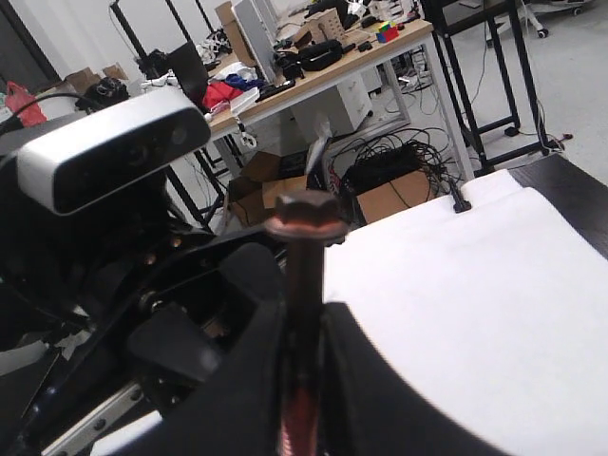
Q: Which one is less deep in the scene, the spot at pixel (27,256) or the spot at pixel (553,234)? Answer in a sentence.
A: Between the spot at pixel (27,256) and the spot at pixel (553,234), the one closer to the camera is the spot at pixel (27,256).
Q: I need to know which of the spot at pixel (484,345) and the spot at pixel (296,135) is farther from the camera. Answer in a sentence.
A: Comparing the spot at pixel (296,135) and the spot at pixel (484,345), the more distant object is the spot at pixel (296,135).
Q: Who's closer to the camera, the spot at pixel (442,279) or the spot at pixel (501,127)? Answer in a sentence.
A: Of the spot at pixel (501,127) and the spot at pixel (442,279), the one nearer the lens is the spot at pixel (442,279).
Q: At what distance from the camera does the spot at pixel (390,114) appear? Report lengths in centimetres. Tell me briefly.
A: The depth at the spot at pixel (390,114) is 322.9cm.
